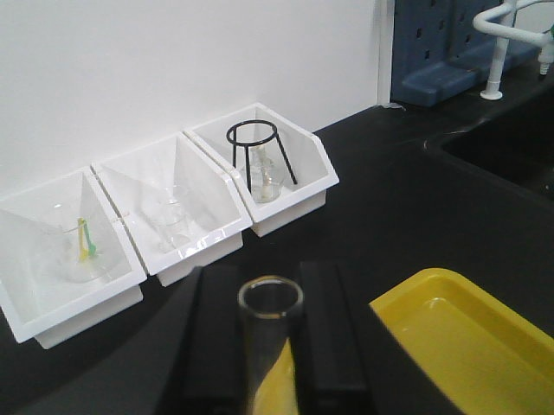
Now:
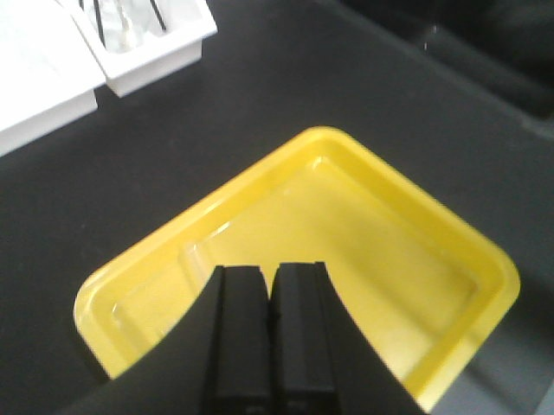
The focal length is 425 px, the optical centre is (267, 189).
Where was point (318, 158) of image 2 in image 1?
[435, 298]
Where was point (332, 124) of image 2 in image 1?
[447, 265]
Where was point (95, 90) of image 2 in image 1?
[242, 231]
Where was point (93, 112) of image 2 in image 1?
[239, 249]
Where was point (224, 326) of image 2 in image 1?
on the gripper
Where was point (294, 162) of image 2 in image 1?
[411, 300]
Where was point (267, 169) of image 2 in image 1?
[386, 305]
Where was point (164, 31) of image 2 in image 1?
[296, 185]
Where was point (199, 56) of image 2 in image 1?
[323, 202]
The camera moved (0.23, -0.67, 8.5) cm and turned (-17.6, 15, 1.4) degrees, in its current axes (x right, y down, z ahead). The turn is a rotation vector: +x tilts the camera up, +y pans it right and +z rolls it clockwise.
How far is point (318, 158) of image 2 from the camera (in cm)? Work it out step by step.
Match in image 1: (435, 298)
Lens distortion: small
Corrected for the turn = (435, 298) rotated by (17.6, -15, -1.4) degrees = (313, 159)
Disparity in x = 313 - 318 = -5 px, too small to triangulate
Depth: about 49.1 cm
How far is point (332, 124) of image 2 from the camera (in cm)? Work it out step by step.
Match in image 1: (447, 265)
Lens distortion: small
Corrected for the turn = (447, 265) rotated by (17.6, -15, -1.4) degrees = (325, 129)
Disparity in x = 325 - 332 = -7 px, too small to triangulate
Depth: about 53.5 cm
